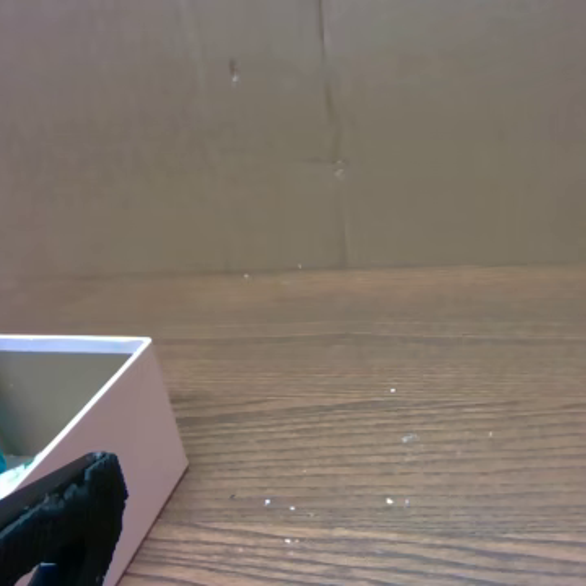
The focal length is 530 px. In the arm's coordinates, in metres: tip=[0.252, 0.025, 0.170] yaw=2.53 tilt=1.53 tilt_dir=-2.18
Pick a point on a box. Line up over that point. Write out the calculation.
Box: pixel (65, 396)
Going straight down, the gripper lands: below the picture
Error right in the picture ≈ -0.207 m
Error up in the picture ≈ 0.204 m
Picture right, in the arm's axes = (cos(yaw), sin(yaw)) = (cos(2.53), sin(2.53)) = (-0.819, 0.574)
Picture up, in the arm's axes = (-sin(yaw), cos(yaw)) = (-0.574, -0.819)
Move = error right × picture right + error up × picture up = -0.207 × (-0.819, 0.574) + 0.204 × (-0.574, -0.819) = (0.052, -0.286) m
Target = tip + move = (0.252, 0.025) + (0.052, -0.286) = (0.304, -0.261) m
Length of the move = √(0.052² + (-0.286)²) = 0.291 m
Already lined up (within 0.02 m)? 0.291 ≥ 0.02, so no
